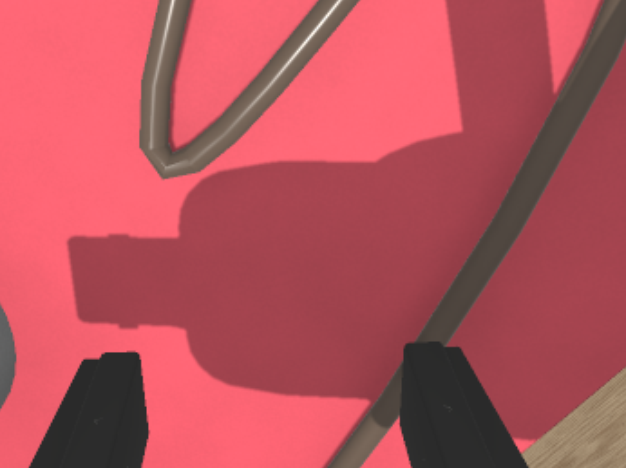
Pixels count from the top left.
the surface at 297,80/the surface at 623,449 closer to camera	surface at 297,80
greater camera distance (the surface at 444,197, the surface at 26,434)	surface at 26,434
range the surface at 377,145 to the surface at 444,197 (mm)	18
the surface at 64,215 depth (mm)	142
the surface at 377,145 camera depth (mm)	132
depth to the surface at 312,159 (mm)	134
